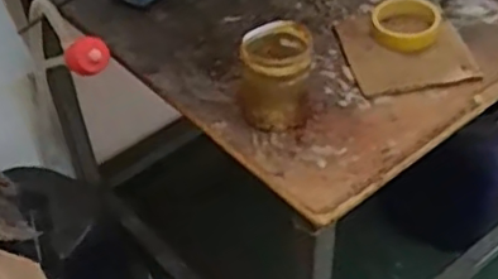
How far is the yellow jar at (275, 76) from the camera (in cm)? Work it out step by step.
Edges: (277, 20), (275, 132)
Real span ≈ 13.6 cm
Apparent span = √((277 − 275)² + (132 − 20)²) = 112 px
Focal length ≈ 730 px
Distance = focal length × real span ÷ apparent span = 730 × 13.6 ÷ 112 = 88.6 cm
